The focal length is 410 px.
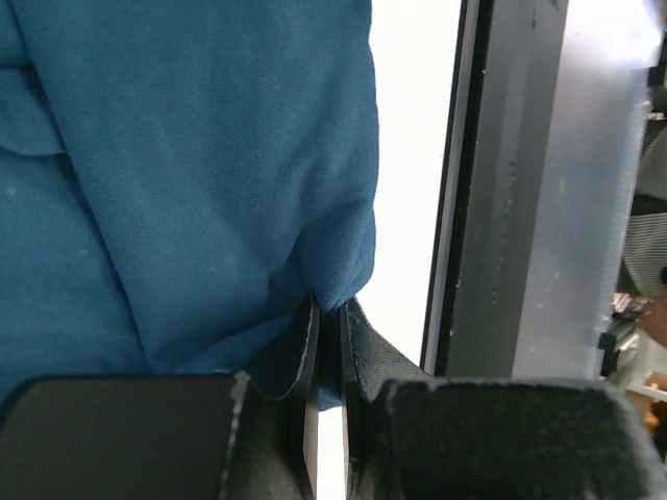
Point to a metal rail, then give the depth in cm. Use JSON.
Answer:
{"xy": [521, 208], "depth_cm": 36.5}

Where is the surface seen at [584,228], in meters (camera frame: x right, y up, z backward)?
(0.326, 0.039, -0.520)

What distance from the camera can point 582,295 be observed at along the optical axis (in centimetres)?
57.0

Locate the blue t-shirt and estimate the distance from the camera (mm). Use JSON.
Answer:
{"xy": [210, 156], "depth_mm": 128}

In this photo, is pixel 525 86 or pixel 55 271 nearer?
pixel 55 271

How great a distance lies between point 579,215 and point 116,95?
0.534 m

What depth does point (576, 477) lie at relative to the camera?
0.029 metres

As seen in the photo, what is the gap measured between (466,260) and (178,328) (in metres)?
0.232

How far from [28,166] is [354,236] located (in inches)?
3.76

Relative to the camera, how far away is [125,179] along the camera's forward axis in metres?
0.116

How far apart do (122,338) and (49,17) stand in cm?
9.4

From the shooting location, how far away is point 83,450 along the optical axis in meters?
0.031

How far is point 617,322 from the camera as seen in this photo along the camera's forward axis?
784 mm

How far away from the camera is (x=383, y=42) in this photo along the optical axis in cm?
21.2

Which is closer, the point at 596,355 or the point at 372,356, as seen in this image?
the point at 372,356

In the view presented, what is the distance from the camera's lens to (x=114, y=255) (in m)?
0.123

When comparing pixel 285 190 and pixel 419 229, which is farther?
pixel 419 229

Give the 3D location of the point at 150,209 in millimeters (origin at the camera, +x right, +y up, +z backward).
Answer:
(-53, 15, -121)

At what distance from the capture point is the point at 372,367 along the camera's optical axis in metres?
0.084
